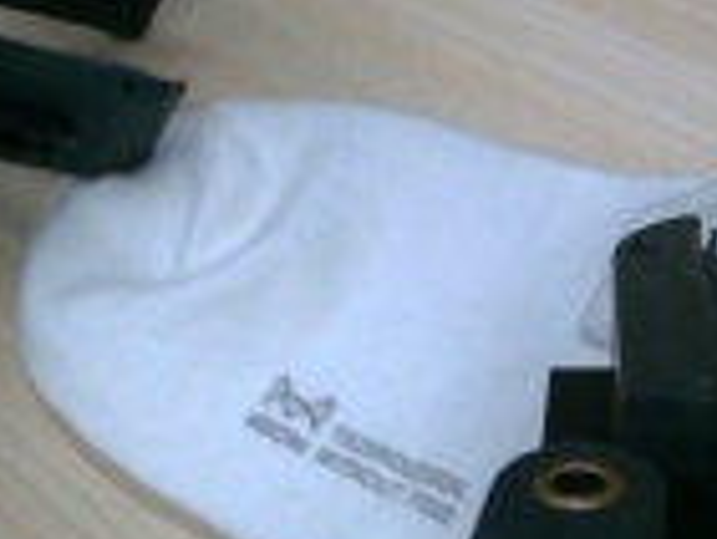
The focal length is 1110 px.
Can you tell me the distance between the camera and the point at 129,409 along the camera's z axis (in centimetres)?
19.7

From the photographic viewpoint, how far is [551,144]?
201mm

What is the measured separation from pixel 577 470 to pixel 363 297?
127 millimetres

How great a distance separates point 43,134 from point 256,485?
0.246ft

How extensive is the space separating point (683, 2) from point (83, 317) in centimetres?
12.5

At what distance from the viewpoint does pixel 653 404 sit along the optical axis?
2.79 inches

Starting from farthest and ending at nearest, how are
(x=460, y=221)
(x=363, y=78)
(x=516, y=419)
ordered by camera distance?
(x=363, y=78) → (x=460, y=221) → (x=516, y=419)

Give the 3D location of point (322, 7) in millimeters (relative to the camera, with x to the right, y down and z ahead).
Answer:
(-6, -55, 239)

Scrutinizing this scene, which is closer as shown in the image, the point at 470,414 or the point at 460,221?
the point at 470,414

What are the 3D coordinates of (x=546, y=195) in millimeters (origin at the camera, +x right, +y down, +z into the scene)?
(33, -13, 193)

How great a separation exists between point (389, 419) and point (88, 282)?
6.4 centimetres

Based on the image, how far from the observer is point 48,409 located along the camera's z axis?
207 mm

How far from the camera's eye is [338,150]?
0.214 m

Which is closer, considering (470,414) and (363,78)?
(470,414)

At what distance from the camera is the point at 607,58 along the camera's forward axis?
208 mm

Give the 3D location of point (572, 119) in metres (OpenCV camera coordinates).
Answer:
(0.040, -0.028, 0.203)

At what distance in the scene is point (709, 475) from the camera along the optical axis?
71 millimetres

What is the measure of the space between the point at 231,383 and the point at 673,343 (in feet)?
0.410

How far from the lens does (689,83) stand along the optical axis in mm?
199

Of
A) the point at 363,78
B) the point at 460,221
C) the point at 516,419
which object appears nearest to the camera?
the point at 516,419

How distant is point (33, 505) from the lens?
0.647ft

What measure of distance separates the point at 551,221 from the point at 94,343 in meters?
0.081

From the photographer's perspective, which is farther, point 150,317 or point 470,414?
point 150,317
